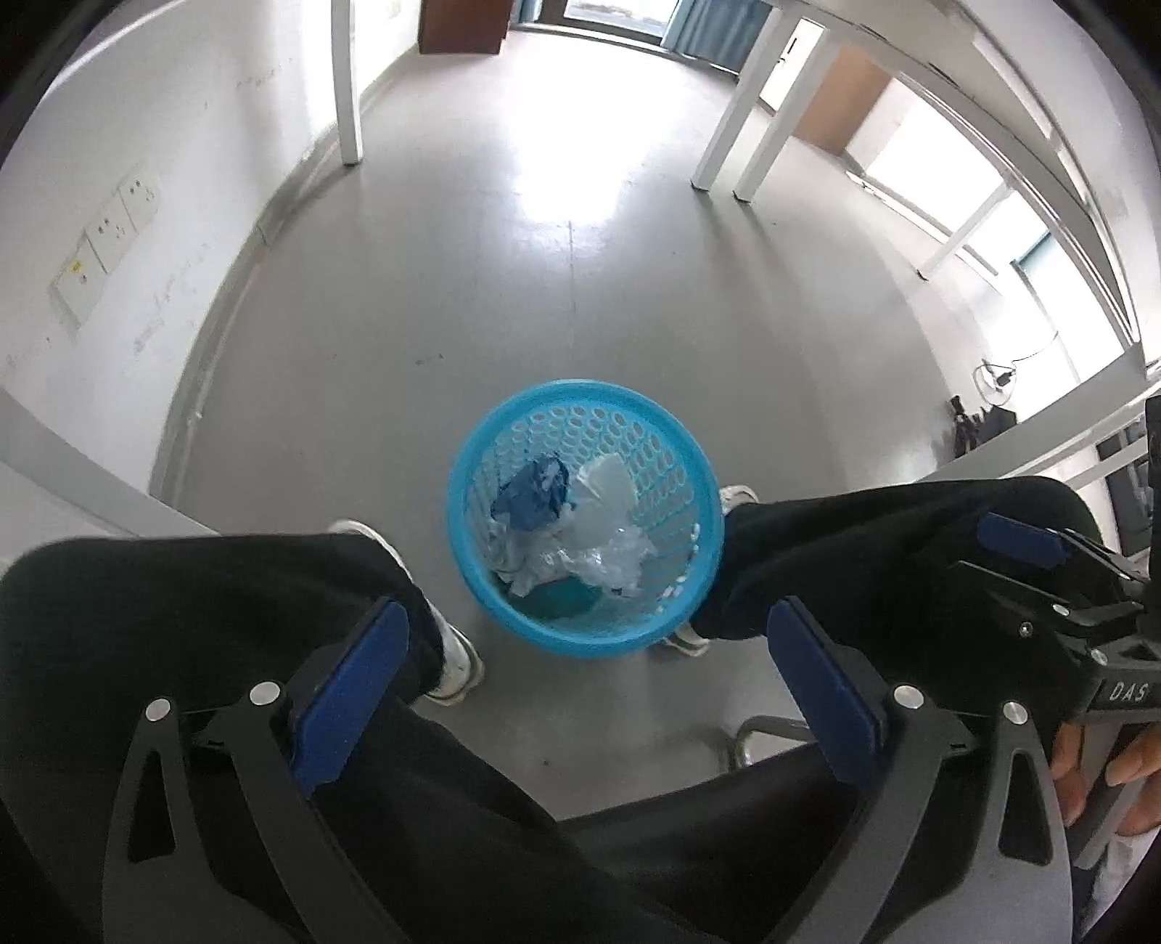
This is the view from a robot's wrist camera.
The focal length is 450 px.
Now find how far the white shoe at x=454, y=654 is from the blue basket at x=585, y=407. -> 32.2 centimetres.
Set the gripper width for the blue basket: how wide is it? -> 26.6 centimetres.
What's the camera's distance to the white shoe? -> 48.2 centimetres.
